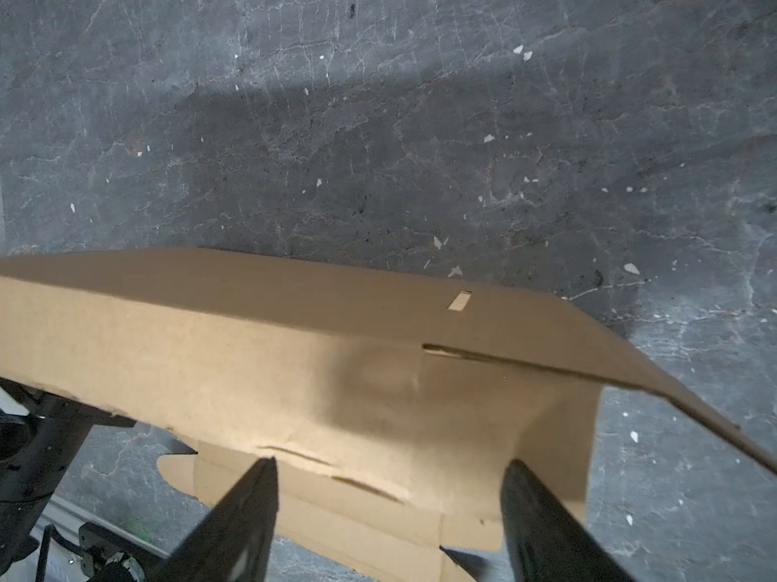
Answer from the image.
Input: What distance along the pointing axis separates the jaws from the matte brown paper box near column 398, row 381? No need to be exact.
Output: 0.02 m
